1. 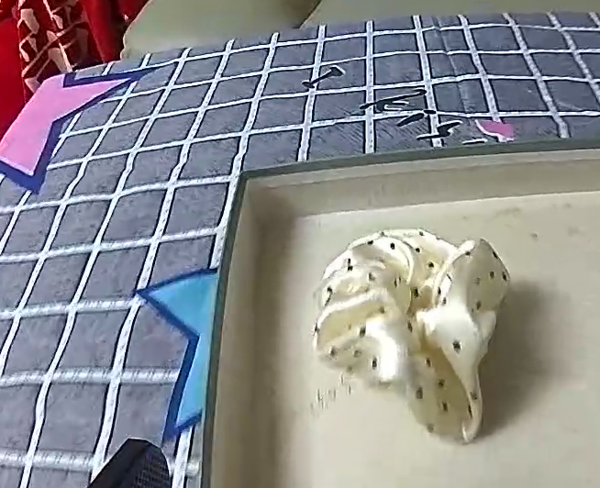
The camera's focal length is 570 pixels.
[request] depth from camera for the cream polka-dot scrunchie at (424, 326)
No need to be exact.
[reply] around 186 mm
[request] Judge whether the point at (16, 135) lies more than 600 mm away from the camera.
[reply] no
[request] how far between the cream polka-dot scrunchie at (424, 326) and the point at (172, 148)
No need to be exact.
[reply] around 238 mm
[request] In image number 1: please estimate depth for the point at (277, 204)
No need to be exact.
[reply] around 283 mm
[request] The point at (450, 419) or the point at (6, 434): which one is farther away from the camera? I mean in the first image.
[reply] the point at (6, 434)
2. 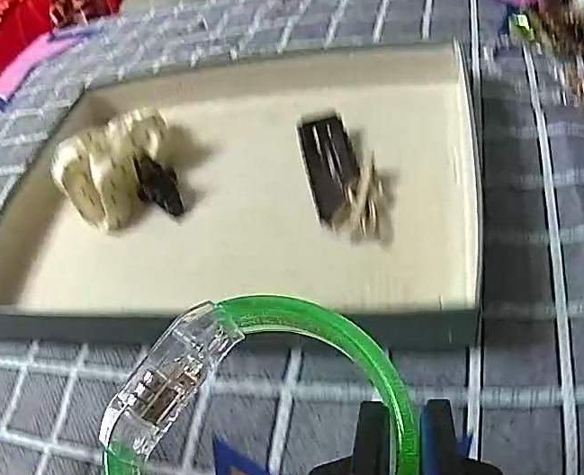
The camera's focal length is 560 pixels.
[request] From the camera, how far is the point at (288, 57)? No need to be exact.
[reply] around 370 mm
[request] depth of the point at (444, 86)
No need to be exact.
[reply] around 356 mm
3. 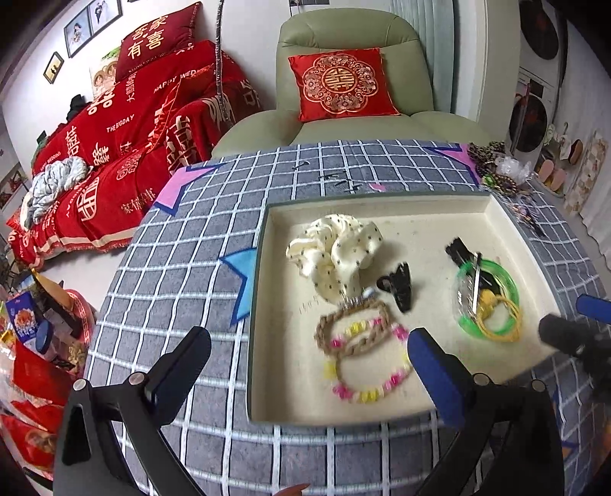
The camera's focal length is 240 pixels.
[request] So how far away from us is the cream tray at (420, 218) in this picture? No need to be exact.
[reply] around 209 mm
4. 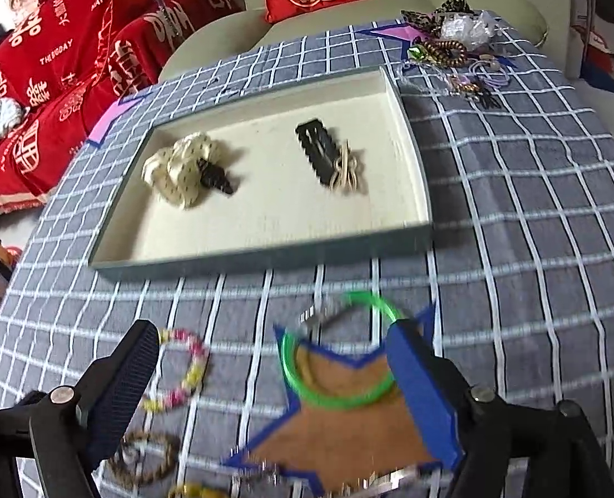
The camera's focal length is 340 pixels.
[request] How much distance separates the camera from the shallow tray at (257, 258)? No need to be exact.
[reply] around 238 mm
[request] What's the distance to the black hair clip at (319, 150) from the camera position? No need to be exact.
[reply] around 300 mm
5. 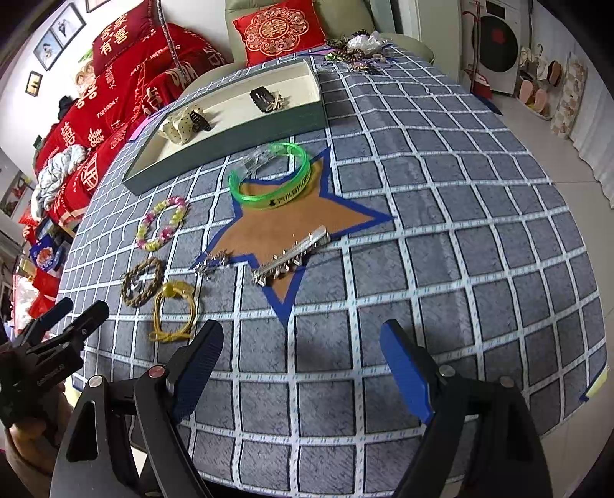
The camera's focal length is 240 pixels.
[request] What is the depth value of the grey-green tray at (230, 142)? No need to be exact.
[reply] around 233 mm
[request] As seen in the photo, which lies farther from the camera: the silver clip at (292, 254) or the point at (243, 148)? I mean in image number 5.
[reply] the point at (243, 148)
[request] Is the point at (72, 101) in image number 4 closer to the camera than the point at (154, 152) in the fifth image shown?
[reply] no
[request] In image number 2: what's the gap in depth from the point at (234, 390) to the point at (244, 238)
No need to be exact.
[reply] around 58 mm
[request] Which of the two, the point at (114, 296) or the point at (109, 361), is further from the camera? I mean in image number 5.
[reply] the point at (114, 296)
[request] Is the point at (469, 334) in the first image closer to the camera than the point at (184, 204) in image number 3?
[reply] yes
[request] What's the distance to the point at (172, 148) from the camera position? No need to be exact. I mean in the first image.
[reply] around 366 mm
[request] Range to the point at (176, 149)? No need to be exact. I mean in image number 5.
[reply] around 305 mm
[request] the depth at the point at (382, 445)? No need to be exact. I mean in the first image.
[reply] around 201 mm
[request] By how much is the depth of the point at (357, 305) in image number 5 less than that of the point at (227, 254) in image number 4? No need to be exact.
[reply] 94 mm
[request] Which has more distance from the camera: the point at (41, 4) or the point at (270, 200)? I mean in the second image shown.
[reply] the point at (41, 4)
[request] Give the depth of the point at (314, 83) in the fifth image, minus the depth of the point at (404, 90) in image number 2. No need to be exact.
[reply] -94 mm
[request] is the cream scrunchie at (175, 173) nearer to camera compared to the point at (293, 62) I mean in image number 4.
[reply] yes
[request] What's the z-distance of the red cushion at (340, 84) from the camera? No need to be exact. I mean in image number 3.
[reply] around 725 mm
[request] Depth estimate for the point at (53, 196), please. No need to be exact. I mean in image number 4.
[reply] around 439 mm
